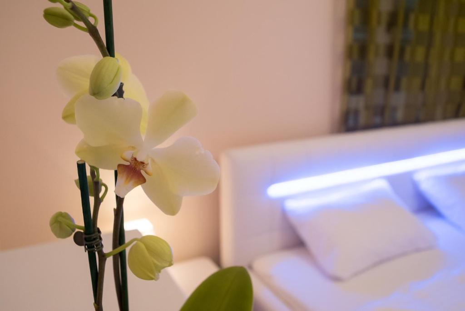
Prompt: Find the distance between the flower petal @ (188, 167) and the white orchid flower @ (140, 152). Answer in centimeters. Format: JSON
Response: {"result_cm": 2.8}

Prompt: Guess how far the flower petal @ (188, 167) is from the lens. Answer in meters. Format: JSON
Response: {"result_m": 0.317}

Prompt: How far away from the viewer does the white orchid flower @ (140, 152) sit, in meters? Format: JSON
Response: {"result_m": 0.312}

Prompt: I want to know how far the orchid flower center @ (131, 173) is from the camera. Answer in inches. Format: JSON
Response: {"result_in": 11.8}

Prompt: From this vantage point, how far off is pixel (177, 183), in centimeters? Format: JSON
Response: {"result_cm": 31.9}

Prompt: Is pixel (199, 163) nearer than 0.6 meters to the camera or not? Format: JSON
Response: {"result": true}

